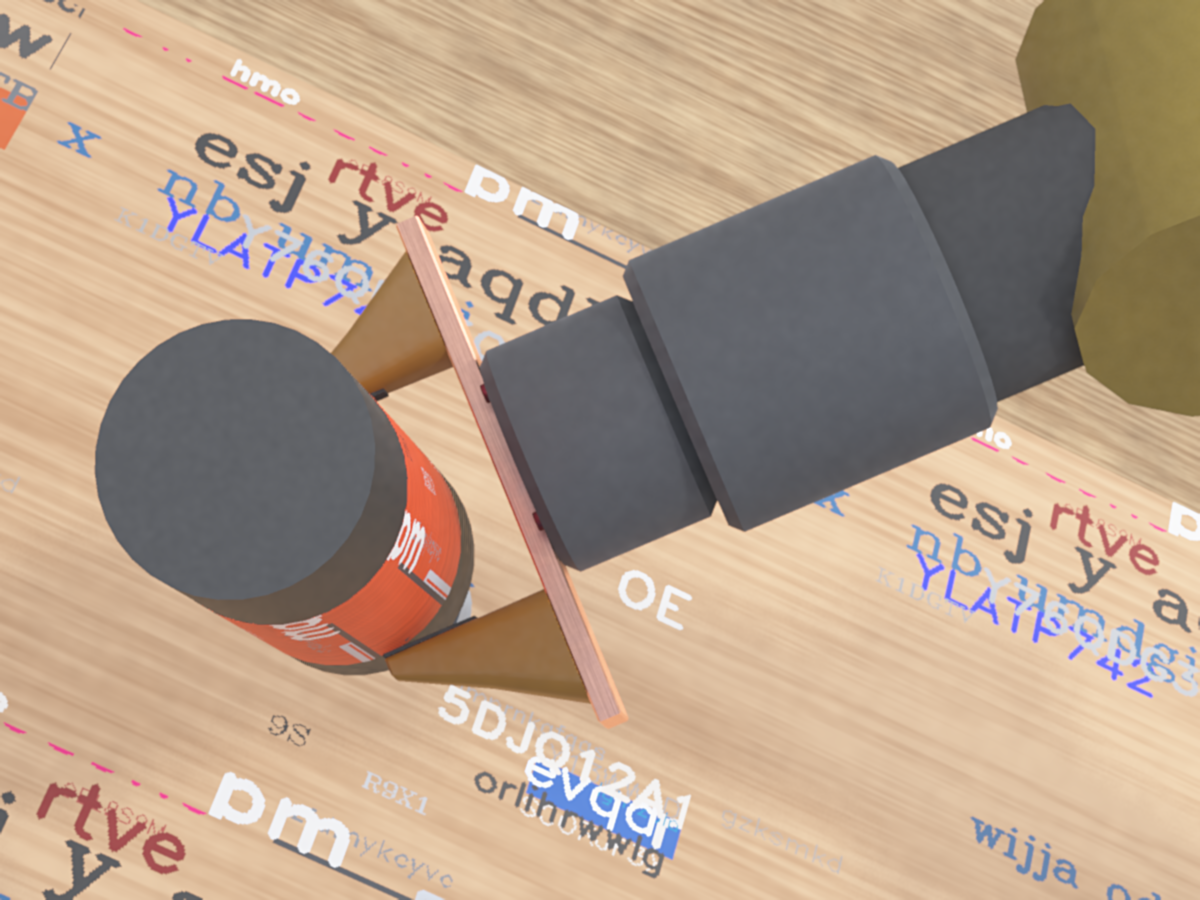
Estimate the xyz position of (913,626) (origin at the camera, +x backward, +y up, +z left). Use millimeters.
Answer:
(-1195, -66, -118)

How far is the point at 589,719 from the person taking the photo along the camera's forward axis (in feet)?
3.639

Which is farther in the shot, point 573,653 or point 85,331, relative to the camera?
point 85,331

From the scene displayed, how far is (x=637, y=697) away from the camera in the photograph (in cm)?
112.3

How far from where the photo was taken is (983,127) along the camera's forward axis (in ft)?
9.007

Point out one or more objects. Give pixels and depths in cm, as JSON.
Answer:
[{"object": "bottle", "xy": [282, 496], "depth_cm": 66.3}]

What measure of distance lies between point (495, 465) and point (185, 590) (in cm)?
12.6

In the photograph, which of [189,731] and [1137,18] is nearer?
[1137,18]

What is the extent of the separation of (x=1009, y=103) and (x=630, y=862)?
1790mm

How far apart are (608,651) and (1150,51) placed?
43.6 cm

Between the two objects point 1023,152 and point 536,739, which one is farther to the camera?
point 536,739

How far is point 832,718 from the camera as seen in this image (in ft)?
3.780

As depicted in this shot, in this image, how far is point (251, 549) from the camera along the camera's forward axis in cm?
66.2

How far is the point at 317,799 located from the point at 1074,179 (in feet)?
1.331

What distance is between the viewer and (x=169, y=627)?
106.4cm

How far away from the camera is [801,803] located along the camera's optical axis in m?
1.123

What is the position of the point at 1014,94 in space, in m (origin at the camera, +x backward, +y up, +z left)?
(-2.789, 0.312, -0.364)

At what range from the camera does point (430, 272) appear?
2.557 ft
